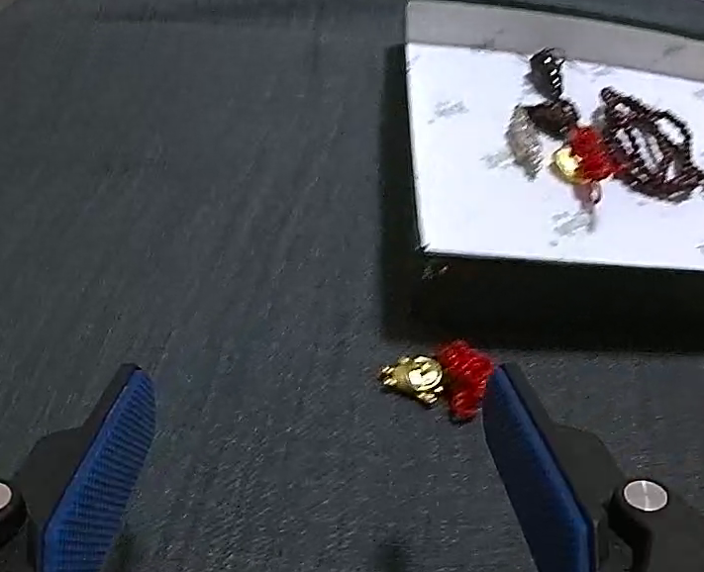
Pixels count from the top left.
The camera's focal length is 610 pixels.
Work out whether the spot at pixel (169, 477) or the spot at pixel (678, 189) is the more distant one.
the spot at pixel (678, 189)
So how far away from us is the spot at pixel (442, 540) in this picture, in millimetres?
164 millimetres
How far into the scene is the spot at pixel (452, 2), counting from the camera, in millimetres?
326 millimetres
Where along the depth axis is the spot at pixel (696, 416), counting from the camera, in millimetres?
191 millimetres
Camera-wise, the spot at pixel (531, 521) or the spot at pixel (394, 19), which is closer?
the spot at pixel (531, 521)
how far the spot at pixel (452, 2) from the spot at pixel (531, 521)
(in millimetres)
312 millimetres
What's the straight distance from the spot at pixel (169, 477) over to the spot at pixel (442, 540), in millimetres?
81 millimetres
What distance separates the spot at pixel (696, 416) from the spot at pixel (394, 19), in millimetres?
305 millimetres
